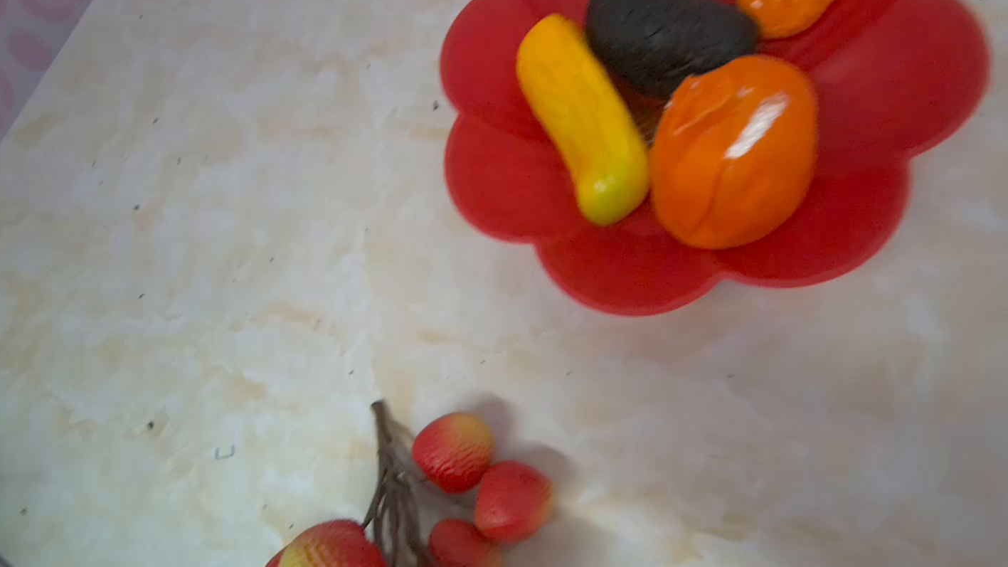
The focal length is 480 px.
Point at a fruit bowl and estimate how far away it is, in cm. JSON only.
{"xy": [893, 56], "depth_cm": 22.4}
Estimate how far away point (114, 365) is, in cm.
34.0
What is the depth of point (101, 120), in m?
0.422
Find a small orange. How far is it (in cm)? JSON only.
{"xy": [731, 157], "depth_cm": 19.7}
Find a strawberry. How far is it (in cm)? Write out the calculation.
Position in the image: (456, 444)
Edge pixels: (434, 421), (479, 480)
Apparent size = sqrt((479 - 434)^2 + (480 - 421)^2) = 74 px
Real size ≈ 3.4 cm
Distance = focal length * real size / apparent size = 480 * 3.4 / 74 = 22.1 cm
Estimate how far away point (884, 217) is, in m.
0.192
